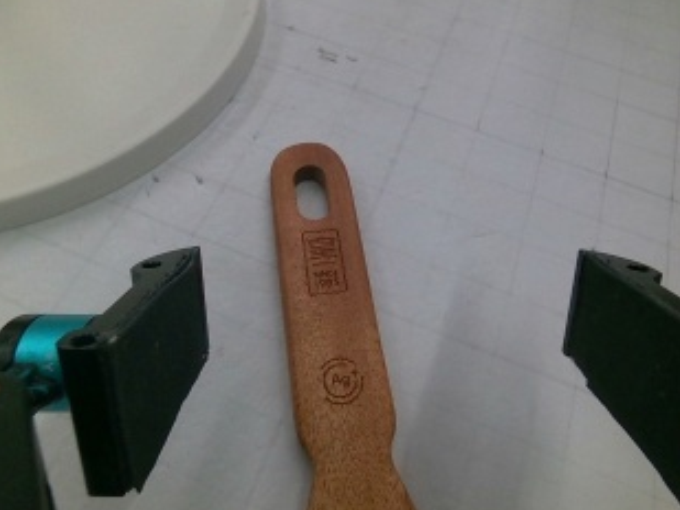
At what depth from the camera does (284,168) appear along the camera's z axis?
0.152m

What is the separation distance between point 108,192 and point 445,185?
0.110m

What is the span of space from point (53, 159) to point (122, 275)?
0.041m

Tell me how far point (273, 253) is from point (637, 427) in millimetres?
101

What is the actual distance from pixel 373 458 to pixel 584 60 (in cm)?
17.9

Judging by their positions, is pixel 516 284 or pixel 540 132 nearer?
pixel 516 284

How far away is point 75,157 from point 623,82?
205 mm

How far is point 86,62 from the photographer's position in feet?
0.525

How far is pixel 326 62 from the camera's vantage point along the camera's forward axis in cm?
18.5

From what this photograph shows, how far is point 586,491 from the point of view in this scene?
0.123 meters

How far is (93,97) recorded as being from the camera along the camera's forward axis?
0.503 feet

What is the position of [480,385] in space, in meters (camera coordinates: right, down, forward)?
(0.039, 0.036, 0.133)

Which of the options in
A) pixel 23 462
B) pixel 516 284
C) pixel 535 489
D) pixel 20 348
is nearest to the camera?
pixel 23 462

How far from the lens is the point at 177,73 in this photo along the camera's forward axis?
161 mm

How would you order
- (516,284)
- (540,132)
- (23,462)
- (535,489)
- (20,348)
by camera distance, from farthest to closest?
(540,132)
(516,284)
(535,489)
(20,348)
(23,462)

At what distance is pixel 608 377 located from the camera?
0.291 ft

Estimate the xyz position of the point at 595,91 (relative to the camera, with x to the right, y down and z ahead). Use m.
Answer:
(0.102, -0.065, 0.189)

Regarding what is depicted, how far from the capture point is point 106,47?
0.164m

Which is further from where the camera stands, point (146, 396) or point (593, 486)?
point (593, 486)

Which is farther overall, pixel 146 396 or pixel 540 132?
pixel 540 132

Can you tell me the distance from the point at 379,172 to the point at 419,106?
35 millimetres

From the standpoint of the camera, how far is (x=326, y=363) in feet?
0.407

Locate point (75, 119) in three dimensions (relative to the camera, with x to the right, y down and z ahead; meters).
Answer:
(-0.083, -0.043, 0.149)
